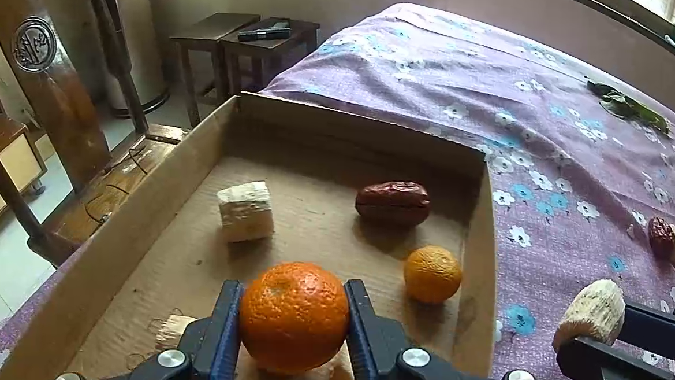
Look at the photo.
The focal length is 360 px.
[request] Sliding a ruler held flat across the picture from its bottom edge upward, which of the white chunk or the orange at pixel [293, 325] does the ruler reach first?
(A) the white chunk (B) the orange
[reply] B
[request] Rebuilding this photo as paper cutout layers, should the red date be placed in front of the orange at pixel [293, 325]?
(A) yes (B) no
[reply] B
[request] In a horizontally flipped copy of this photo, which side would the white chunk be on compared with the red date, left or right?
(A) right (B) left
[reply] A
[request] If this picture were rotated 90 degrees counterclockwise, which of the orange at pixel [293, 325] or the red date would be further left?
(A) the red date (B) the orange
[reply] A
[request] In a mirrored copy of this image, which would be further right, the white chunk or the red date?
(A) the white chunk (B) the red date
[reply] A
